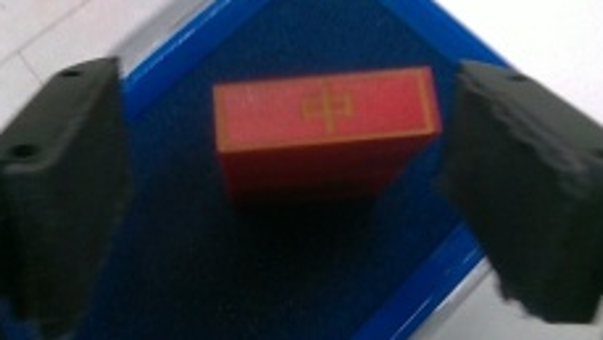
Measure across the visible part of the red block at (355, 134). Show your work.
Actual size ≈ 3.2 cm
Opposite edges: (217, 146), (440, 127)
Size in pixels = √((440 - 217)² + (146 - 127)²) = 224 px
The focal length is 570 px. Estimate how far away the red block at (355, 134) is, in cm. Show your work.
Distance = focal length × actual size / size in pixels = 570 × 3.2 / 224 = 8.1 cm
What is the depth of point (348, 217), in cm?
12.1
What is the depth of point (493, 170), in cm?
8.2
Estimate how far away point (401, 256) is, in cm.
11.8
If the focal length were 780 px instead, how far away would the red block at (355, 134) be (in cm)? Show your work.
Distance = focal length × actual size / size in pixels = 780 × 3.2 / 224 = 11.1 cm
